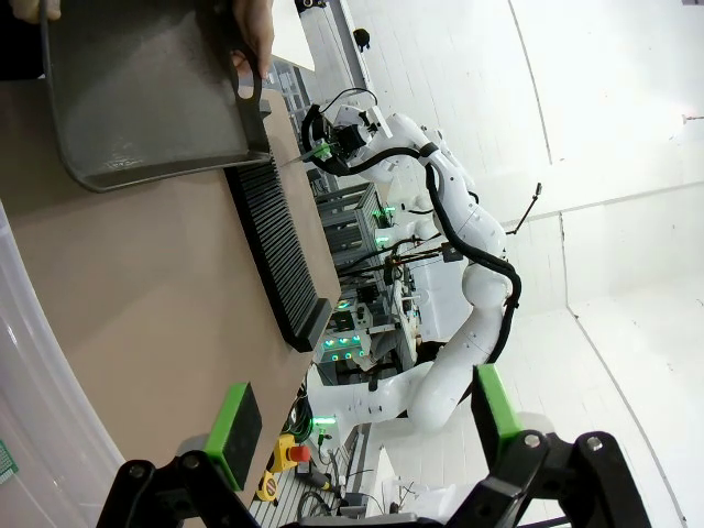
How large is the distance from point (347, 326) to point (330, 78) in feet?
8.313

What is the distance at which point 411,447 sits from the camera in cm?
350.8

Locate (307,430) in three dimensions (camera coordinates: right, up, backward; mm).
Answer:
(-113, -412, -961)

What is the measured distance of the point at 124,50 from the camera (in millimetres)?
329

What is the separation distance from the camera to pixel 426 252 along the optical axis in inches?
100.81

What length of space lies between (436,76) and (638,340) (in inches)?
142.06

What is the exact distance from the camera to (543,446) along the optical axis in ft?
0.318

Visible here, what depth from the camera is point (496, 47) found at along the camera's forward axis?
3.573 m

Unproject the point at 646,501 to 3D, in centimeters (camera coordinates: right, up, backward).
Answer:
(212.8, -167.2, -194.6)

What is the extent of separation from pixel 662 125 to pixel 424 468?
181.77 inches

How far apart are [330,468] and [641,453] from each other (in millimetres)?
2809

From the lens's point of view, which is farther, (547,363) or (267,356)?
(547,363)

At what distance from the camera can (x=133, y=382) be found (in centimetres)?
36.1

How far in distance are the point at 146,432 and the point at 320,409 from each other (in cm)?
69.2

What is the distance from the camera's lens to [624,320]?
3906 millimetres

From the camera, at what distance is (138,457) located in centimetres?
33.4

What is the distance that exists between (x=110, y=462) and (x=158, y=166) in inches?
11.66

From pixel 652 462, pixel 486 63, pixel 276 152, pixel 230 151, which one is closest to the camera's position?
pixel 230 151

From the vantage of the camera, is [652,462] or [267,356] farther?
[652,462]

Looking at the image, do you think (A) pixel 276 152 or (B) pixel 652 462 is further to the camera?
(B) pixel 652 462

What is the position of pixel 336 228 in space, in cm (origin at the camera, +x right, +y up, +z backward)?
(-10.9, 28.8, -275.6)

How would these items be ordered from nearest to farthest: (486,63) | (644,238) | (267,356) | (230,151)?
(230,151)
(267,356)
(486,63)
(644,238)

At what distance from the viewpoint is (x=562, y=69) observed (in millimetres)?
3522
